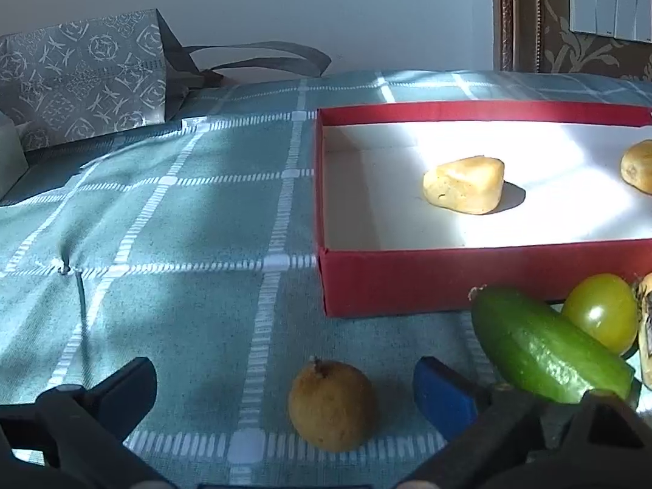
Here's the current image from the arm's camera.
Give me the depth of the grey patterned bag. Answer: 0.403 m
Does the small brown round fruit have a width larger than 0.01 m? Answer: yes
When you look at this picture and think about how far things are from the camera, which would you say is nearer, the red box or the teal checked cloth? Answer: the red box
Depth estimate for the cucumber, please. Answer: 0.130 m
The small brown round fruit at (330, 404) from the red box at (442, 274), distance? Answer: 0.069 m
